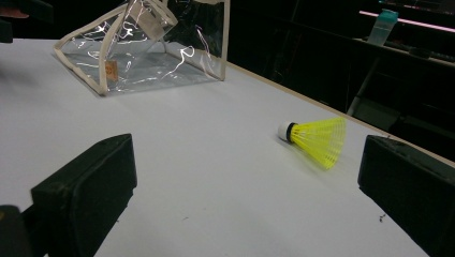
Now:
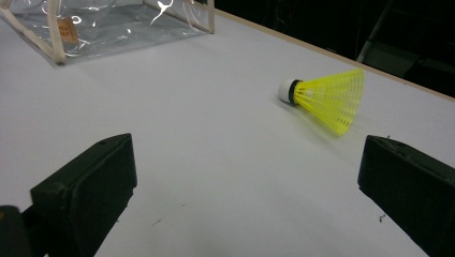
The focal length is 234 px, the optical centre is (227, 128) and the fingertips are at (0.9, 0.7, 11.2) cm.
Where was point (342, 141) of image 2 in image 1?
[330, 174]
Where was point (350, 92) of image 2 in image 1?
[335, 135]
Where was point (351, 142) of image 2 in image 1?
[337, 175]
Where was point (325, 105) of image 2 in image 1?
[316, 144]
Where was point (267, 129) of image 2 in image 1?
[269, 159]
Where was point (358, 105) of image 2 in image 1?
[342, 146]
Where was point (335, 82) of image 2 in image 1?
[323, 126]
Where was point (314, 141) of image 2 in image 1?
[307, 172]
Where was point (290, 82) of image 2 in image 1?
[287, 124]
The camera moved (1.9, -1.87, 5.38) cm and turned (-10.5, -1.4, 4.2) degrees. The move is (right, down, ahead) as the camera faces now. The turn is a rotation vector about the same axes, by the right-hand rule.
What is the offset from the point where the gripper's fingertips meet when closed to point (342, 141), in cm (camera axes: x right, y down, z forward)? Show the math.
In image 1: (330, 174)
Lens distortion: small
With the camera's turn undone = (330, 174) rotated by (10.5, 1.4, -4.2) degrees = (337, 123)
Disparity in y = 123 - 141 = -18 px
Pixels from centre = 123 - 128 = -5 px
Depth = (focal length · move down - pixels from centre · move ahead) / disparity = (234 · (-1.87) - (-5) · 5.38) / (-18) = (-437.58 - (-26.9)) / (-18) = -410.68 / (-18) = 22.8 cm
Right of the camera ≈ 11.4 cm
Down from the camera ≈ 1.4 cm
Offset = (right, down, depth) - fingertips = (11.4, 1.4, 22.8) - (0.9, 0.7, 11.2) = (10.5, 0.7, 11.6) cm
Between the fingers? no
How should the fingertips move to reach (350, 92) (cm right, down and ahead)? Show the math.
In image 1: (335, 135)
Lens distortion: small, but the point shifts too little to triangulate reliably
Depth by eye ≈ 21.4 cm
Right of the camera ≈ 11.4 cm
Down from the camera ≈ -3.3 cm
Offset = (right, down, depth) - fingertips = (11.4, -3.3, 21.4) - (0.9, 0.7, 11.2) = (10.5, -4.0, 10.2) cm
Between the fingers? no
